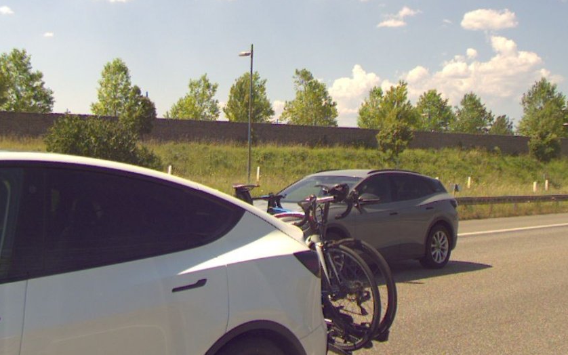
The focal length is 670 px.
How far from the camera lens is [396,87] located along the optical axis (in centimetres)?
6369

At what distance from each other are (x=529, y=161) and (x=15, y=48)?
170ft

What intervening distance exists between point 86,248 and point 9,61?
67151mm

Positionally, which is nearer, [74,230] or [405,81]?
[74,230]

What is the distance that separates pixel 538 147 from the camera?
214 ft

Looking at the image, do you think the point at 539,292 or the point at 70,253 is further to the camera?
the point at 539,292

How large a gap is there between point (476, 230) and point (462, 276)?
8.77 metres

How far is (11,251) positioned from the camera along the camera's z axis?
3.48m

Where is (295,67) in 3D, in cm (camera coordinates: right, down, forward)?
(99, -1021, 6525)

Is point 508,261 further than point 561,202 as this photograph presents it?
No

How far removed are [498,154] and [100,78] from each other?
41.2 m

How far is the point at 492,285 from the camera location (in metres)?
9.50

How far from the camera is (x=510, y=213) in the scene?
26.6 metres

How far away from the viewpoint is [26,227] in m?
2.60

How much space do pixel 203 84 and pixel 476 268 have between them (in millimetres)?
68256

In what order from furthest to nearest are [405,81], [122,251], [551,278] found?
1. [405,81]
2. [551,278]
3. [122,251]

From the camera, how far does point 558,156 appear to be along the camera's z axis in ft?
237

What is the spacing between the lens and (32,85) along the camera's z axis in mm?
64280

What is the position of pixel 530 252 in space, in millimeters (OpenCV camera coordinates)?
(4760, 1406, 13702)

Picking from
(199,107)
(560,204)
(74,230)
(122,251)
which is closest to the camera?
(74,230)

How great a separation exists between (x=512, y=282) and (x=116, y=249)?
23.9ft

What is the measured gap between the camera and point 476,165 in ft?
204

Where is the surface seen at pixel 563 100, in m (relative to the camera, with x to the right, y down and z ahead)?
(32.84, -8.81, 83.48)
